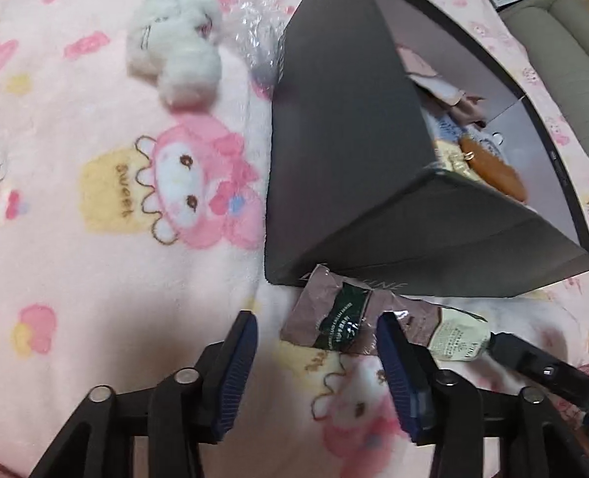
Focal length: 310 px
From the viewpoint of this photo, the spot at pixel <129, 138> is 132 mm away.
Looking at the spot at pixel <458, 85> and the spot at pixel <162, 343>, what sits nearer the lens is the spot at pixel <162, 343>.
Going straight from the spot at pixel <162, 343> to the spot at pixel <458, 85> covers 372 mm.
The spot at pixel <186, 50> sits 133 mm from the camera.
